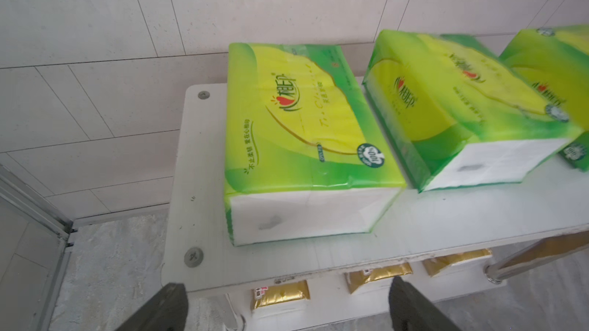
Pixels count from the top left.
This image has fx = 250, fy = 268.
Q1. How far is it, along the gripper's heading, from the fingertips to the green pack at (474, 128) in inches?
A1. About 3.1 in, forward only.

Q2. Give the lateral move that would center the gripper on the green pack at (474, 128). I need it in inches.
A2. 4.5 in right.

Q3. Please give the horizontal and the vertical move that line up the jaws with the gold wrapper at (283, 293). I need it in inches.
A3. You'd go 0.3 in left and 8.7 in down.

Q4. I need the approach-axis distance from the fingertips to the gold wrapper at (283, 293). I need it in inches.
A4. 5.9 in forward.

